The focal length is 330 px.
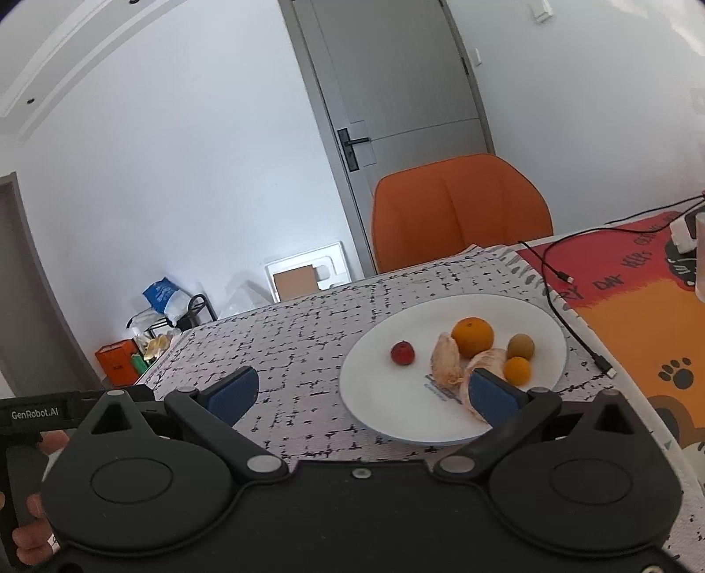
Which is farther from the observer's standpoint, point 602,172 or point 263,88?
point 263,88

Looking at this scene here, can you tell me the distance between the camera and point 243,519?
0.04m

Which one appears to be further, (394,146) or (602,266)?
(394,146)

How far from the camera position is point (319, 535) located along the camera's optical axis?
0.04m

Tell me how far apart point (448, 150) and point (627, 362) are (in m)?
1.63

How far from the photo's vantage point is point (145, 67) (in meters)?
1.36

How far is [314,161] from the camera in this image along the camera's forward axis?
1659mm

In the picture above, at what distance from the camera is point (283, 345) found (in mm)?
459

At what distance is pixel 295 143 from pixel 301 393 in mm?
1588

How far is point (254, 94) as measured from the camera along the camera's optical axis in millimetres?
1502

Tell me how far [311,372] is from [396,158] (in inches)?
60.05

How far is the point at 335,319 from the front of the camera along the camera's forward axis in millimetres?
488

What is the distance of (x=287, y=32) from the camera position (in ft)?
4.45

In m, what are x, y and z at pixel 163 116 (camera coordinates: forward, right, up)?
(1.511, -1.203, 1.057)

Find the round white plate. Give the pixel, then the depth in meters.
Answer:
[379,397], 0.292 meters

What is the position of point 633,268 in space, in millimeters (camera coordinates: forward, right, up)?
(361, 402, 34)

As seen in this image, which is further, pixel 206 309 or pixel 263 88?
pixel 206 309

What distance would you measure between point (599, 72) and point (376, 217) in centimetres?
78.5
